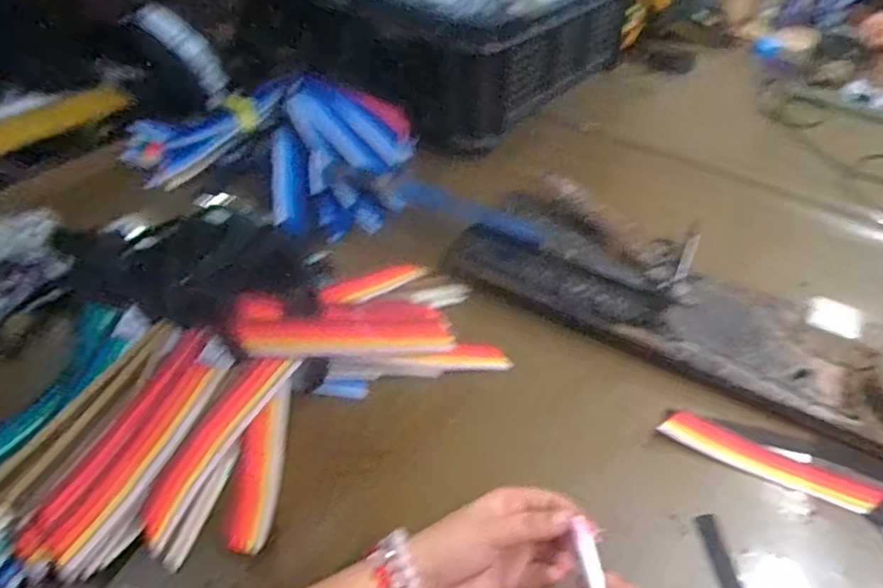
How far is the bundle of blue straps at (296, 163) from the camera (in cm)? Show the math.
Edges: (137, 122), (395, 206)
True span ≈ 35.4 cm
Span in pixels = √((395 − 137)² + (206 − 122)²) = 271 px
Focal length ≈ 560 px
Distance from the camera = focal length × true span / span in pixels = 560 × 35.4 / 271 = 73.2 cm
